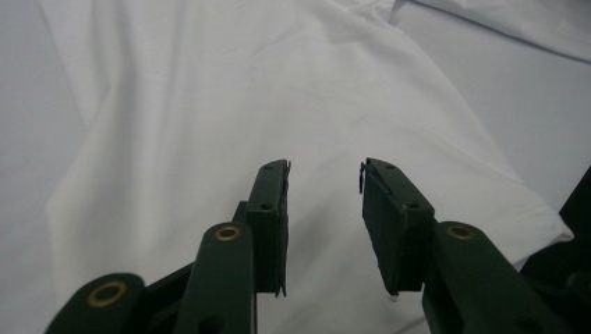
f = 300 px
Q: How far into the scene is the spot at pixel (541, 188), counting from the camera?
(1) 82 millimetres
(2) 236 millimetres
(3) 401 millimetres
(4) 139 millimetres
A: (4)
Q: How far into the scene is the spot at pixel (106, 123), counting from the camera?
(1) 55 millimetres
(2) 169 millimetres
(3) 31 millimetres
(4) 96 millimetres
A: (2)
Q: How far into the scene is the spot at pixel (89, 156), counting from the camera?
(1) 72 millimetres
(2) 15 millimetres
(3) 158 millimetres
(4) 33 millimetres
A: (3)
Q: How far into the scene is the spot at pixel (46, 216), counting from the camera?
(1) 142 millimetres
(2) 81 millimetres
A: (1)
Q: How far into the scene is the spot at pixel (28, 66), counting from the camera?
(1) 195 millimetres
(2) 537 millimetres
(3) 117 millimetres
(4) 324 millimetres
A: (1)
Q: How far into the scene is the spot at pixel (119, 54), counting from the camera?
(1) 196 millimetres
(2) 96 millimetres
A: (1)
